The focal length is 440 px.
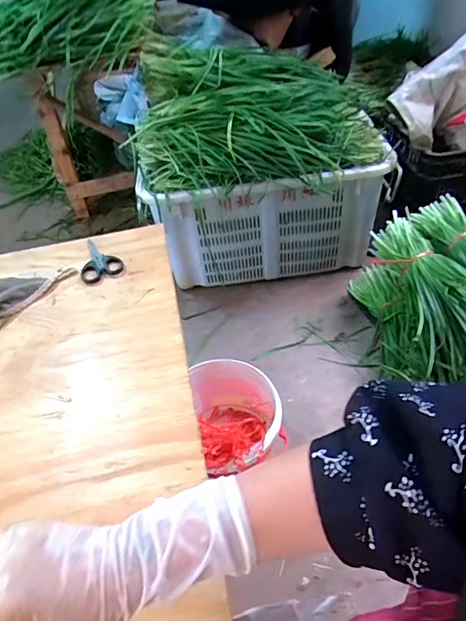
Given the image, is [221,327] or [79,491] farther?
[221,327]

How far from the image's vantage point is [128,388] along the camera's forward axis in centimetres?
51.1

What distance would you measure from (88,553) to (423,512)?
19.7cm

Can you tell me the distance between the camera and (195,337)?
124.7cm

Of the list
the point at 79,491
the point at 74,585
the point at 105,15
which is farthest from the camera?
the point at 105,15

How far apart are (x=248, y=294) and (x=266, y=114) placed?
21.19 inches

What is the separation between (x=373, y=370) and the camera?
116.3cm

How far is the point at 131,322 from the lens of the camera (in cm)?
58.8

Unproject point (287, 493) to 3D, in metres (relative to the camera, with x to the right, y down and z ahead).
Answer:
(0.036, 0.121, 0.290)

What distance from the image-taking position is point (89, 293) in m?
0.639

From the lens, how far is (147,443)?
45.9cm

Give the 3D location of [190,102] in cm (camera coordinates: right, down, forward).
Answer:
(-10.6, -51.6, 109.1)

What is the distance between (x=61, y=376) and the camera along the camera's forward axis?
0.533 metres

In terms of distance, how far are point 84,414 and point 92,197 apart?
1.457m

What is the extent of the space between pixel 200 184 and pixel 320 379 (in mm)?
593

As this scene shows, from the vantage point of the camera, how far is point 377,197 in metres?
1.268

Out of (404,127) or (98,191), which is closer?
(404,127)

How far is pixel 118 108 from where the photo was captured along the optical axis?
6.002ft

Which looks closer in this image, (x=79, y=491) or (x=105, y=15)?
(x=79, y=491)

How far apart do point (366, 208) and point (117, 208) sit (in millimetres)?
1024

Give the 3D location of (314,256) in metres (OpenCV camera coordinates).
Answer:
(0.257, -0.169, 1.389)

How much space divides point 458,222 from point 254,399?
2.279ft

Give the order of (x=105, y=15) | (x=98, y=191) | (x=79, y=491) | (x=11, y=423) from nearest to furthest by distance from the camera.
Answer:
(x=79, y=491) → (x=11, y=423) → (x=105, y=15) → (x=98, y=191)
